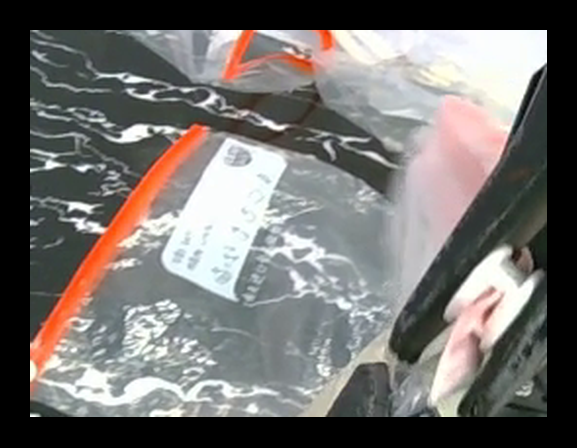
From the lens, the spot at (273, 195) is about 59.7 cm away.
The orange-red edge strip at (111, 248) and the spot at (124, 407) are 11.9 cm apart.
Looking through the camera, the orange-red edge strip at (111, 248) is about 53.9 cm away.
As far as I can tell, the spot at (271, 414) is 48.8 cm from the camera.
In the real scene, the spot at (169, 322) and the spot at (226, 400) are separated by 6.5 cm, point to point.
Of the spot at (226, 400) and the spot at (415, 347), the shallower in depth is the spot at (415, 347).
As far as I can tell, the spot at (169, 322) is 51.2 cm from the camera.
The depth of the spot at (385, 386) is 12.6 cm.
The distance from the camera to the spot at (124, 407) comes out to 46.9 cm.
